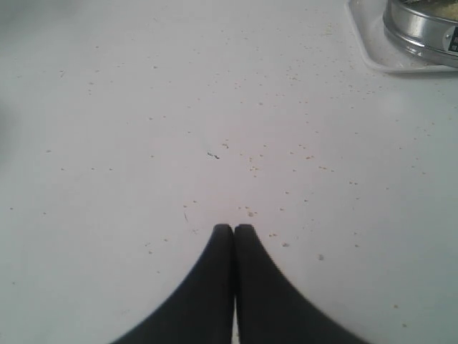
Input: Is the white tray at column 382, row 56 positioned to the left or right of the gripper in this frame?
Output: right
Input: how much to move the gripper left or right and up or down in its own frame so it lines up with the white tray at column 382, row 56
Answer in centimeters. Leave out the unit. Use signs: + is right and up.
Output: [17.7, 3.5]
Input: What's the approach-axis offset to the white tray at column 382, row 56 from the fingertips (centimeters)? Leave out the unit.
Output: 32.4
